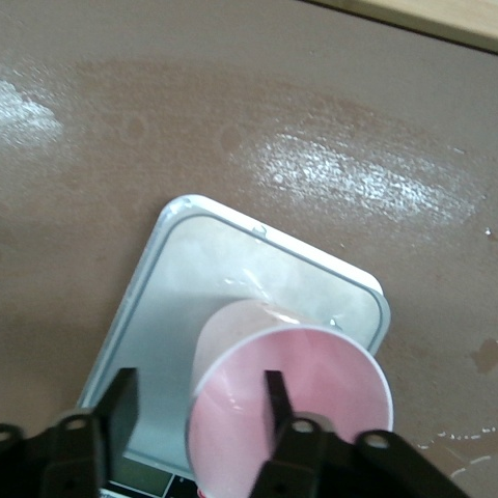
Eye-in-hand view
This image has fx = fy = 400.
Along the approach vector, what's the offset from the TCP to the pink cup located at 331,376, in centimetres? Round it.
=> 3 cm
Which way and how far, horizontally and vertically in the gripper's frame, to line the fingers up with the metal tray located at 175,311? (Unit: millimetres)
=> 16 mm left, 27 mm up
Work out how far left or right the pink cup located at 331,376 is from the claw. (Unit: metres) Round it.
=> 0.06 m right
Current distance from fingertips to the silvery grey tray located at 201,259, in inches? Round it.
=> 3 in
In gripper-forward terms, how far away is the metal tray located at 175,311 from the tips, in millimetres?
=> 53 mm
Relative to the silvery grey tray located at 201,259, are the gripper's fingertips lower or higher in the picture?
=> lower
